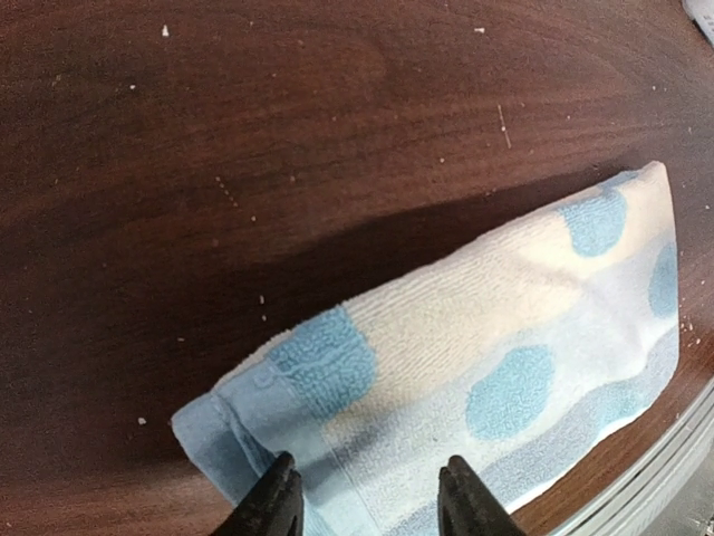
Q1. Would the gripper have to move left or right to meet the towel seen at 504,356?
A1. right

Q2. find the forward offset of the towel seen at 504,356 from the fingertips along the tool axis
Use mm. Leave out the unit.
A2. 38

